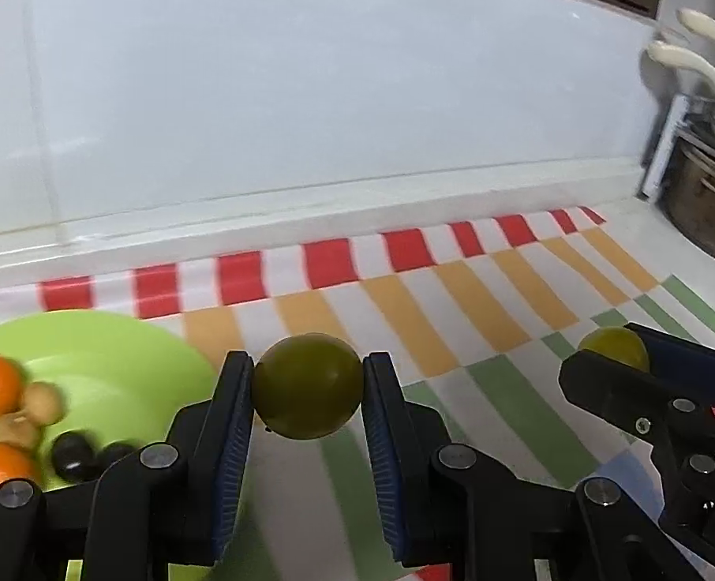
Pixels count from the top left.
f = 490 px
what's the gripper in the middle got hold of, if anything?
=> it's holding a round, olive-green ball-like object.
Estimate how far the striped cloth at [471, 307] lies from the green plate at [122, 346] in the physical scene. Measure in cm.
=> Straight-line distance, the green plate at [122, 346] to the striped cloth at [471, 307]: 26 cm.
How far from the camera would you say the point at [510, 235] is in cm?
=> The depth of the point at [510, 235] is 47 cm.
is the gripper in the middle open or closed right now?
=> partly open, closed around something
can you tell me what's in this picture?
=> a black gripper holds a round olive-green thing over a colorful striped cloth, next to a green plate with small round items on it, with a white wall behind.
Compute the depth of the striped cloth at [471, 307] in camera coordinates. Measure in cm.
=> The striped cloth at [471, 307] is at a depth of 38 cm.
